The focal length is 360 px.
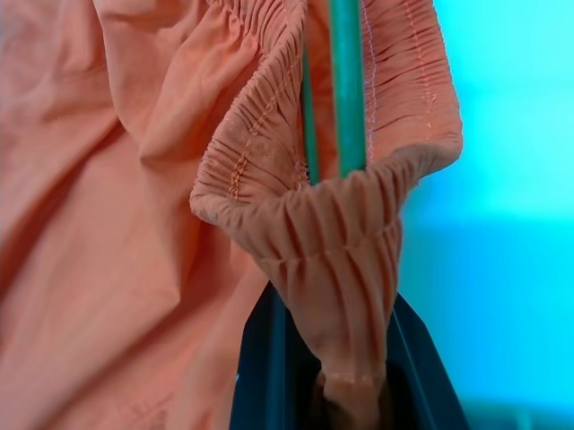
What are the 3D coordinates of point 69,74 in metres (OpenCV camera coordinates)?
(-0.100, -0.066, 0.161)

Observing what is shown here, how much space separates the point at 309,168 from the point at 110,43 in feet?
0.32

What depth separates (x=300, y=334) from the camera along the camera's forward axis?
0.06 meters

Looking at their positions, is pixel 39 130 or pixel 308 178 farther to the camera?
pixel 39 130

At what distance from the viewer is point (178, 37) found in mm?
133

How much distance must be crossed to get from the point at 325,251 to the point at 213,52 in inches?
3.64

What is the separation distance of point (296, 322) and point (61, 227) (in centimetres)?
13.8

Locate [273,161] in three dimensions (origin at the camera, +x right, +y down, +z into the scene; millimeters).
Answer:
(-2, -13, 84)

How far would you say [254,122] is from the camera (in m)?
0.08

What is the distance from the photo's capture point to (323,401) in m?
0.06

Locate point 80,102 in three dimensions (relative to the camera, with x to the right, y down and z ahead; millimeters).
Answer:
(-94, -52, 160)

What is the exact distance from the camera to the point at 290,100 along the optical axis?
0.287 ft

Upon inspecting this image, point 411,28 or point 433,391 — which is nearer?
point 433,391

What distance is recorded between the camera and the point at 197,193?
7.6cm

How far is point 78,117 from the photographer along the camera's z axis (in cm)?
16.0

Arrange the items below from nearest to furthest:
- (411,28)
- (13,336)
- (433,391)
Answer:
(433,391), (411,28), (13,336)

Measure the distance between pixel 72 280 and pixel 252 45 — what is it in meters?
0.12

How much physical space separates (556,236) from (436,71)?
4.01 inches

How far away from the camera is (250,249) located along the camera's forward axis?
60 millimetres

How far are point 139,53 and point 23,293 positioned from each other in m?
0.12

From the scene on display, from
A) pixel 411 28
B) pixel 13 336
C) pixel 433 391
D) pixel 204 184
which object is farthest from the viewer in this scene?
pixel 13 336

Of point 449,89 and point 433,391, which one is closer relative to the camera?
point 433,391

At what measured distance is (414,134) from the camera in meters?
0.10
